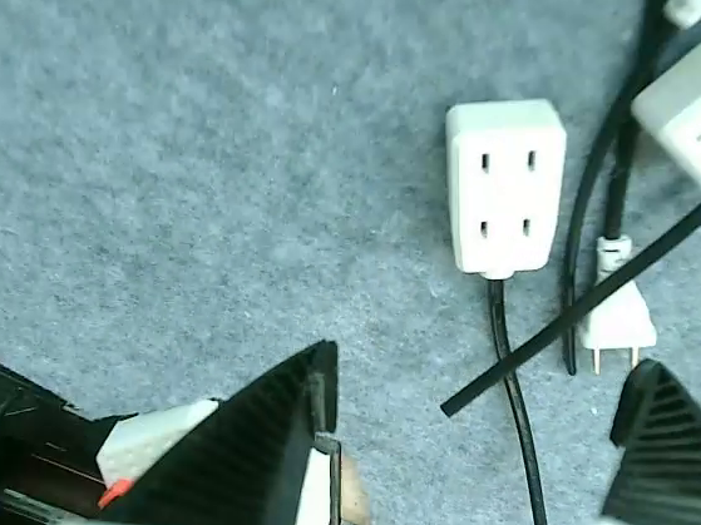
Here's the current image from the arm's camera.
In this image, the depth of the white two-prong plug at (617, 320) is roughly 0.18 meters.
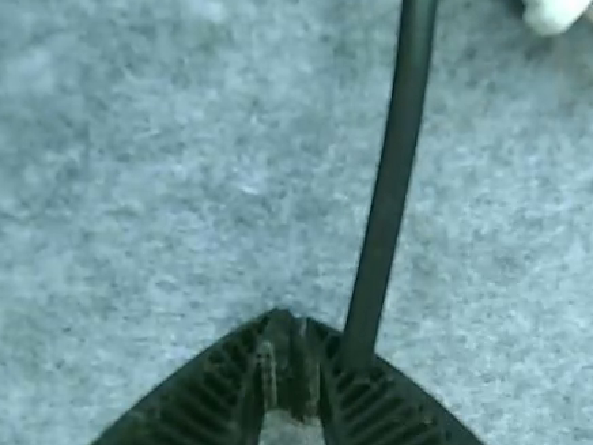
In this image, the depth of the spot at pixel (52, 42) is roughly 0.10 meters.
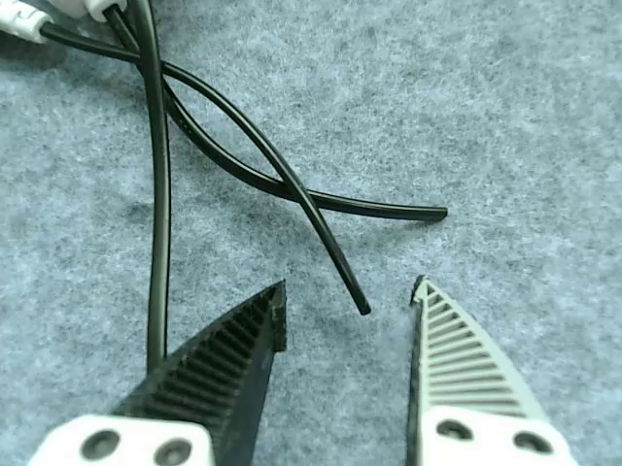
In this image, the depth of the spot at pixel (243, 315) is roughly 0.11 meters.
